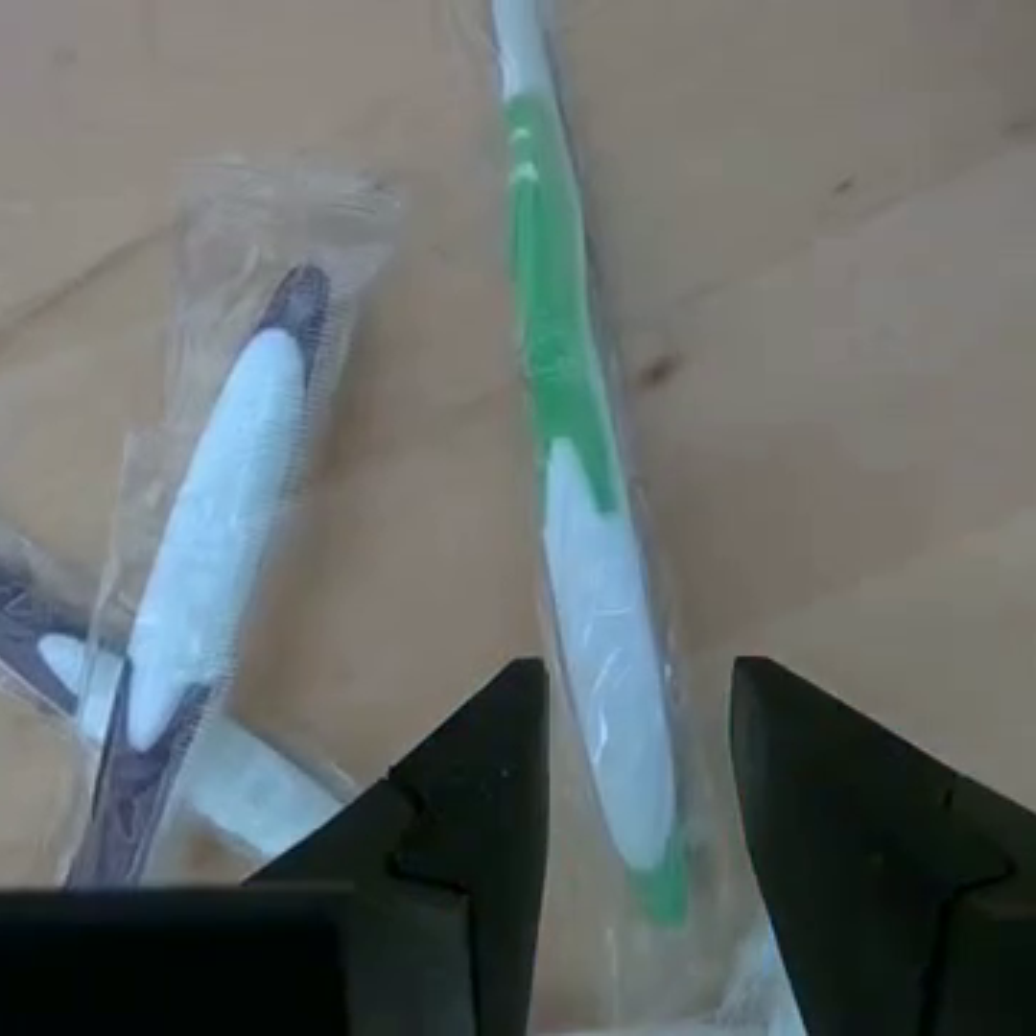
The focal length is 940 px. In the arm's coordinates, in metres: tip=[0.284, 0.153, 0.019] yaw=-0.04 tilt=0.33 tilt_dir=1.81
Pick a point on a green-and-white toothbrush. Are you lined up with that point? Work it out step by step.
Green-and-white toothbrush: at (582, 548)
Going straight down, the gripper lands at: (633, 660)
Error right in the image: about -0.008 m
Error up in the image: about 0.016 m
Image right, in the arm's axes = (cos(yaw), sin(yaw)) = (cos(-0.04), sin(-0.04)) = (0.999, -0.040)
Image up, in the arm's axes = (-sin(yaw), cos(yaw)) = (0.040, 0.999)
Move = error right * image right + error up * image up = -0.008 * (0.999, -0.040) + 0.016 * (0.040, 0.999) = (-0.007, 0.016) m
New position = tip + move = (0.284, 0.153) + (-0.007, 0.016) = (0.277, 0.169) m
Length of the move = sqrt((-0.007)^2 + 0.016^2) = 0.017 m
Lined up (within 0.02 m)? 0.017 < 0.02, so yes
